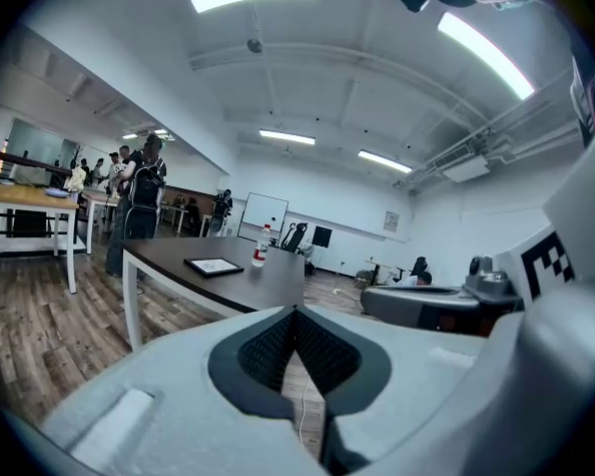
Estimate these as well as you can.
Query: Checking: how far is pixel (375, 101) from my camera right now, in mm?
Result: 1953 mm
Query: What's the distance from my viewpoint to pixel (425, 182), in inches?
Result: 135.4 in
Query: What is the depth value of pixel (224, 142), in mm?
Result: 3383 mm
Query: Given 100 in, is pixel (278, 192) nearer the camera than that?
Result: no
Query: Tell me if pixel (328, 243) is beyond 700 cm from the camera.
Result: no
